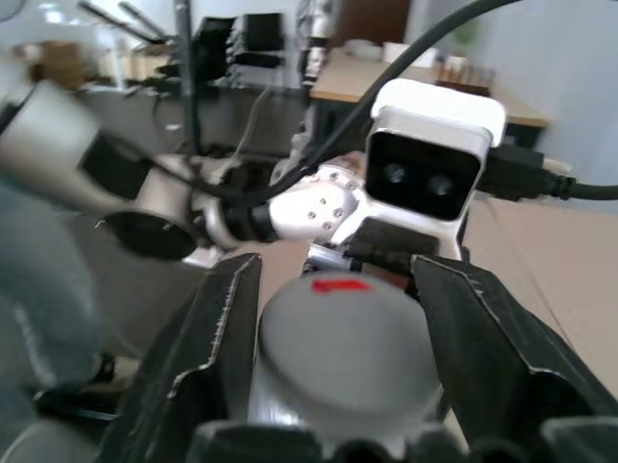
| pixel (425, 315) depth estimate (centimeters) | 10 |
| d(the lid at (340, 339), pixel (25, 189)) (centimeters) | 25 |
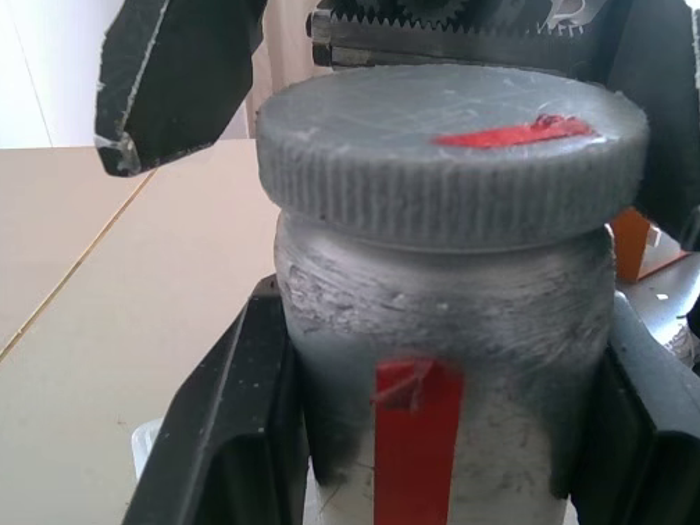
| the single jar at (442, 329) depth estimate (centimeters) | 6 |
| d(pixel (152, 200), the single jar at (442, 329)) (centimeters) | 55 |
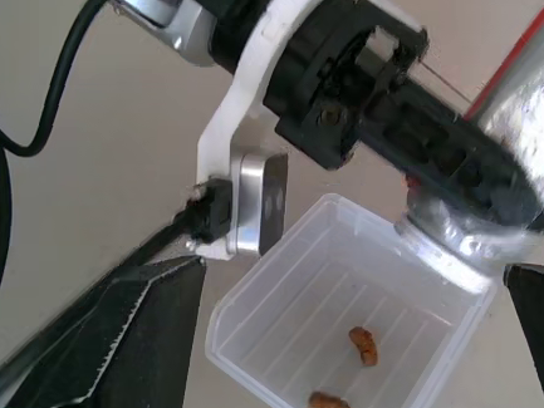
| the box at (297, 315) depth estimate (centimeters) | 27 |
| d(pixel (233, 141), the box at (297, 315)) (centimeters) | 13 |
